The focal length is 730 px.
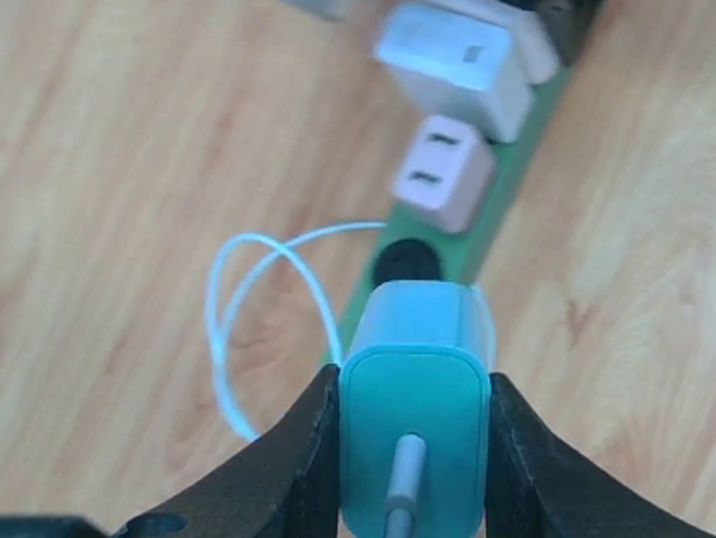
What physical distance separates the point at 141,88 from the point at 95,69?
4.3 centimetres

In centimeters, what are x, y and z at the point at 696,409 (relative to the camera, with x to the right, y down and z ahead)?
(15.3, 6.3, 31.3)

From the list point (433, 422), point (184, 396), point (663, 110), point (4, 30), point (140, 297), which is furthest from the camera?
point (4, 30)

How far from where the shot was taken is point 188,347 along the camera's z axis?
42.4 cm

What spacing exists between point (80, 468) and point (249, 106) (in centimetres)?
23.6

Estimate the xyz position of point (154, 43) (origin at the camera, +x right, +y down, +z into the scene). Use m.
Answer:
(-0.130, -0.145, 0.484)

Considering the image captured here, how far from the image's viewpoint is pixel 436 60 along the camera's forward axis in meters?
0.304

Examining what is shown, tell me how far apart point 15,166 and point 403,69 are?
315 millimetres

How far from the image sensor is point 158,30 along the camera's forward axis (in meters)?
0.486

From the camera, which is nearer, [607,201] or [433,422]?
[433,422]

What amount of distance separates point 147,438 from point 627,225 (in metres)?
0.288

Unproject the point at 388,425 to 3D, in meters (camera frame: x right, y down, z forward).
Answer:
(0.005, 0.026, 0.120)

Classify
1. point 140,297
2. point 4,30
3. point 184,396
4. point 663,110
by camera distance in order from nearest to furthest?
point 663,110
point 184,396
point 140,297
point 4,30

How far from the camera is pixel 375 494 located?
0.122m

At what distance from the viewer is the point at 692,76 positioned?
1.138 ft

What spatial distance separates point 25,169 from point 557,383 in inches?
14.80

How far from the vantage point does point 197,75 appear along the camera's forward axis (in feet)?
1.526

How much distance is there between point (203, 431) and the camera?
0.408 metres

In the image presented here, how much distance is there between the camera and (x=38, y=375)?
461 millimetres

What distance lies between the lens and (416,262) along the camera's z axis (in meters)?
0.345

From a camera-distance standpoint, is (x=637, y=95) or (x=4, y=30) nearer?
(x=637, y=95)

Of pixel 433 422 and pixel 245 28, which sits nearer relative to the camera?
pixel 433 422

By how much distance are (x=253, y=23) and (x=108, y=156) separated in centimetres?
12.5
